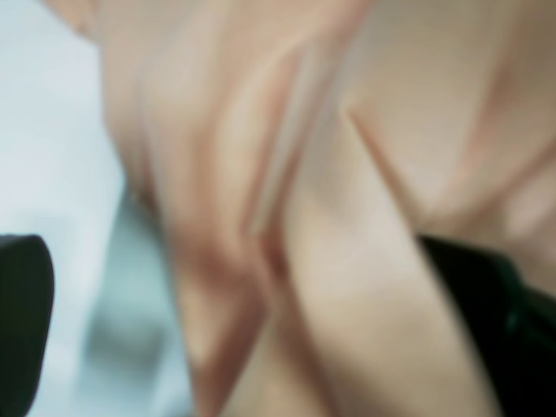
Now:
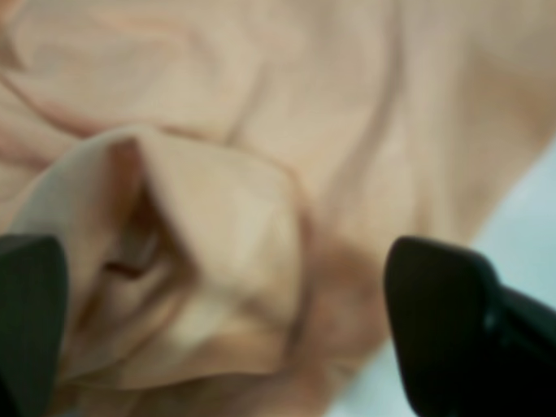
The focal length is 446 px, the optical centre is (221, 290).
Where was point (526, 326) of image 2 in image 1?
on the gripper
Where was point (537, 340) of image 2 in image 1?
on the gripper
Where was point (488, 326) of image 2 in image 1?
on the gripper
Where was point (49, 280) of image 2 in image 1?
on the gripper
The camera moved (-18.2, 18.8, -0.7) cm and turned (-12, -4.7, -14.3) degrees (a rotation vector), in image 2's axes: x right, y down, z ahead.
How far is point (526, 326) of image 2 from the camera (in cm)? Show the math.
In image 1: it moves with the camera, so can't triangulate
Estimated depth ≈ 6.3 cm
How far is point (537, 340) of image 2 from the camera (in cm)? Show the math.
In image 1: it moves with the camera, so can't triangulate
Estimated depth ≈ 6.2 cm
